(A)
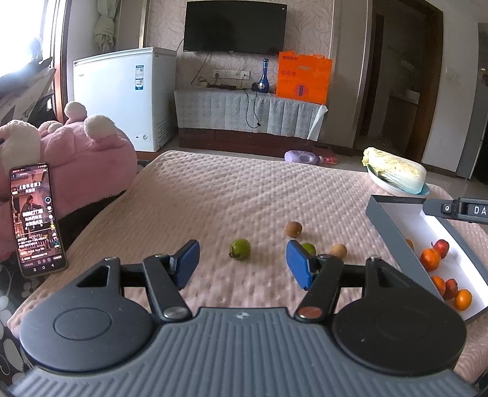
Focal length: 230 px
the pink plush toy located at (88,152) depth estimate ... 0.31 meters
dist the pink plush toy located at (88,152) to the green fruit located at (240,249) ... 0.29 meters
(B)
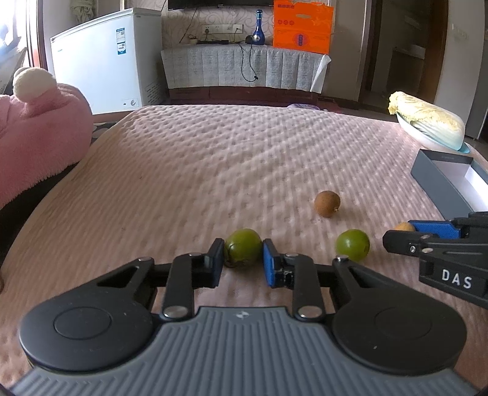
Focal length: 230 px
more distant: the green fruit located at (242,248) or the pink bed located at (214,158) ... the pink bed
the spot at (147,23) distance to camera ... 1.22 meters
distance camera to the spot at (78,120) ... 0.23 meters
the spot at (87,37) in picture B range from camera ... 1.04 meters
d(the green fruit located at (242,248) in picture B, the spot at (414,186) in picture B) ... 0.26 meters
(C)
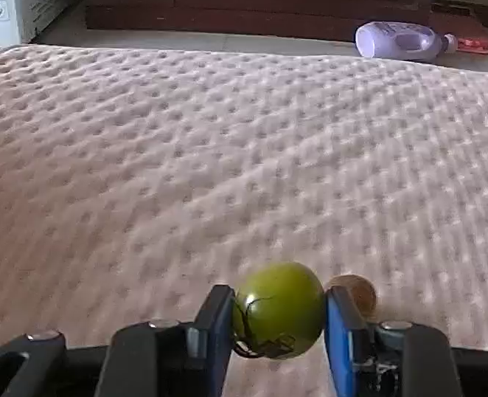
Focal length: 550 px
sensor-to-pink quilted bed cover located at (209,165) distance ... 0.33 meters
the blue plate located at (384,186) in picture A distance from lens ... 0.48 meters
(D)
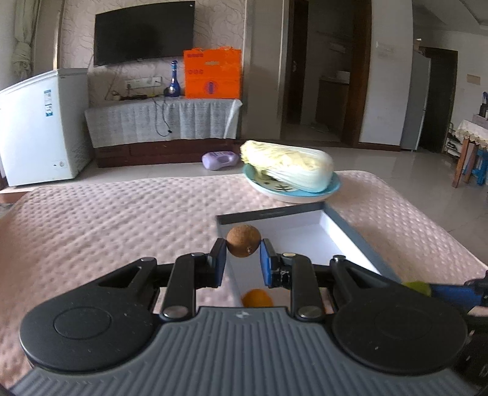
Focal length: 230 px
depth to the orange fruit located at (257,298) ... 0.20 meters
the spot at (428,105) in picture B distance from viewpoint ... 0.34 meters
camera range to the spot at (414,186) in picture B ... 0.25 meters
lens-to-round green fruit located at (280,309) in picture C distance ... 0.15 meters
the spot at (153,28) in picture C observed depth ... 1.73 meters
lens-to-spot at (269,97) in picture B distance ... 1.57 meters
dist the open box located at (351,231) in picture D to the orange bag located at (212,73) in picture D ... 1.51 meters
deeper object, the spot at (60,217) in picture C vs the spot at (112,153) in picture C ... the spot at (112,153) in picture C
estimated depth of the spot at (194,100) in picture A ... 1.70 meters
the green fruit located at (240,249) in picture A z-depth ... 0.28 meters
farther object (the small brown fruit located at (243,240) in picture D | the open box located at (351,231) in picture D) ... the open box
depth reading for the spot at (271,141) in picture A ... 1.80 meters
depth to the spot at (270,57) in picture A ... 1.79 meters
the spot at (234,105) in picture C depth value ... 0.40 meters
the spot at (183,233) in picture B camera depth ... 0.18 meters
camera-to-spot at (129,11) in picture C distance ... 1.71 meters
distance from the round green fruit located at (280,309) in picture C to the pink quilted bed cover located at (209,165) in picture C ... 0.20 meters
